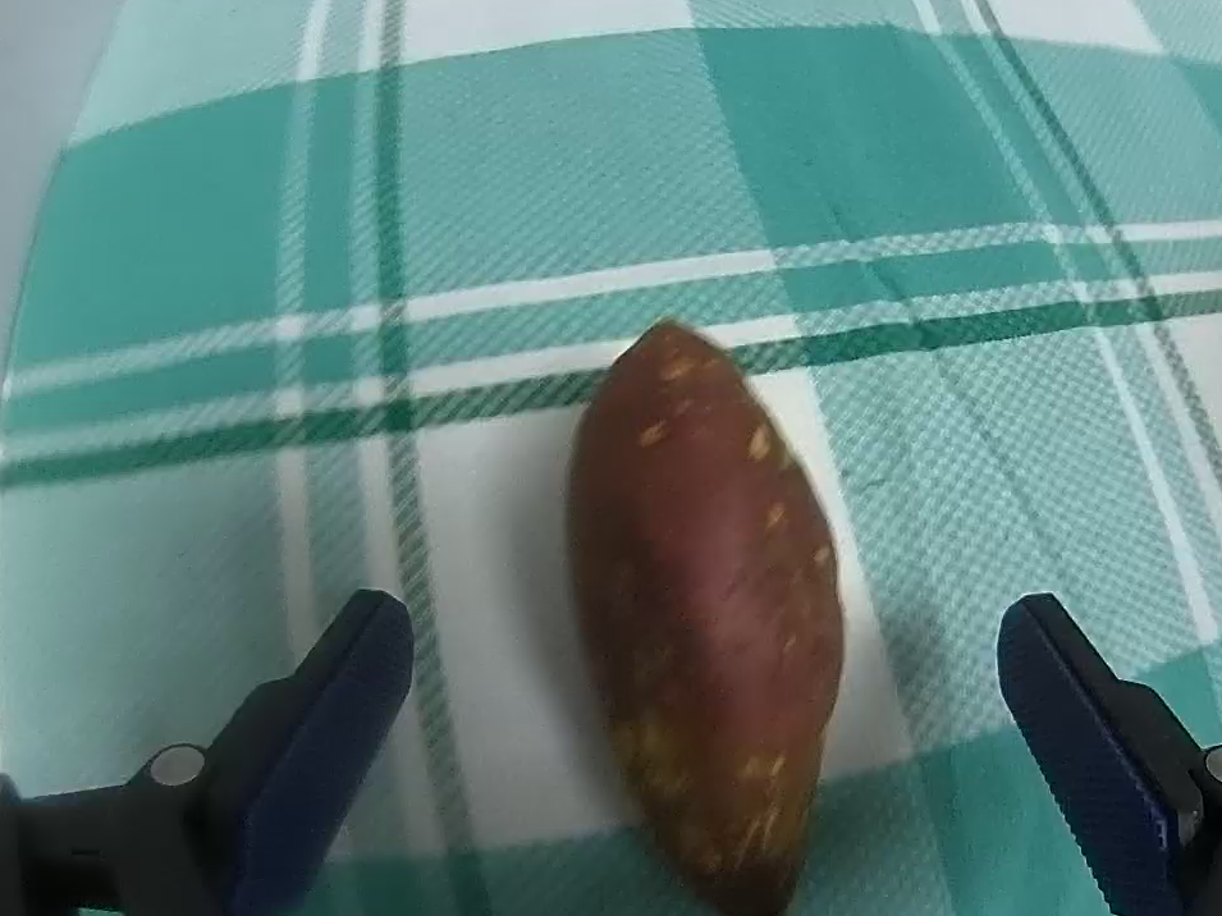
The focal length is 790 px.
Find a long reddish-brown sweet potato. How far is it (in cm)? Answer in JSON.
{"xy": [703, 555], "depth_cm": 10.0}
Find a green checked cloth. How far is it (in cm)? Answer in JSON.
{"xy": [994, 111], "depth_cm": 19.5}
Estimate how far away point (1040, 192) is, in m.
0.184
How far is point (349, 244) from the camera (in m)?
0.155
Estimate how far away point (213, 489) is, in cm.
12.9
